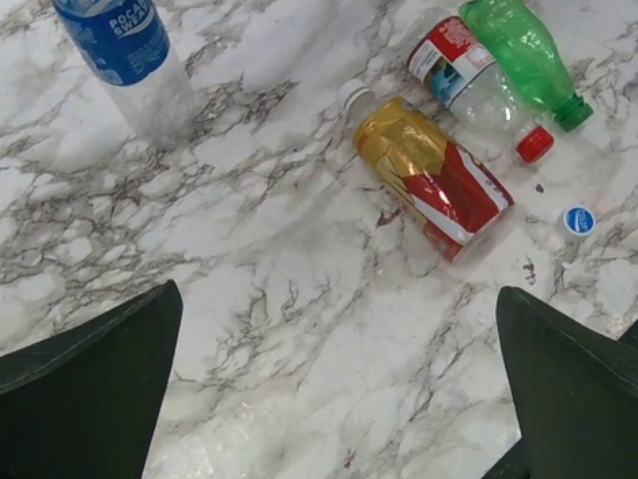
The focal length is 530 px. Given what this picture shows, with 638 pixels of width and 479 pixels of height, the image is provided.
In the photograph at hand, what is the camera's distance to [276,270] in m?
0.467

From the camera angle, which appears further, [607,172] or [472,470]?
[607,172]

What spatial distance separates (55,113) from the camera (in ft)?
1.749

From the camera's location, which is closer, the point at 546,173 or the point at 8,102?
the point at 546,173

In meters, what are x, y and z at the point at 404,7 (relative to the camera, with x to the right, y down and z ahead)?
(0.092, -0.250, 0.564)

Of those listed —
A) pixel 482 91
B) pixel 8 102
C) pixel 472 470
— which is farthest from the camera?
pixel 8 102

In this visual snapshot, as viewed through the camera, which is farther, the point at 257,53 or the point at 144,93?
the point at 257,53

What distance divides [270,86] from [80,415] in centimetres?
47.1

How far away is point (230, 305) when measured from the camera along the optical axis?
1.503 feet

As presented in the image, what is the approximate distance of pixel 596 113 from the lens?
50.9 centimetres

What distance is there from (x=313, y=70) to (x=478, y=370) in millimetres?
329

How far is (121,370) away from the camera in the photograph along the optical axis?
4.58 inches

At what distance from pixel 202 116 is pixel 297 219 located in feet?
0.476

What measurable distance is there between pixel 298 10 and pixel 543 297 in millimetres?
385

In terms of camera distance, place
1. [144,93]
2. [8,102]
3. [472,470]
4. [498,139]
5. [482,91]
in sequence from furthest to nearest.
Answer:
1. [8,102]
2. [498,139]
3. [482,91]
4. [144,93]
5. [472,470]

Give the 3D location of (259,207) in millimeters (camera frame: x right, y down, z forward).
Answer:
(-53, -29, 489)

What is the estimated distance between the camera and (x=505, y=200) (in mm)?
413

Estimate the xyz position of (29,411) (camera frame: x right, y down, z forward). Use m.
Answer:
(-0.044, 0.026, 0.086)

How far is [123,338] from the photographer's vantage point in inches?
4.61

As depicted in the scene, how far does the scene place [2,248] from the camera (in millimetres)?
486

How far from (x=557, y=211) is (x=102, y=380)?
0.453 m

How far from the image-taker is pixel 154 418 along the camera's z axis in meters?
0.136

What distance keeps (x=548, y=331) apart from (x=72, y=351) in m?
0.091
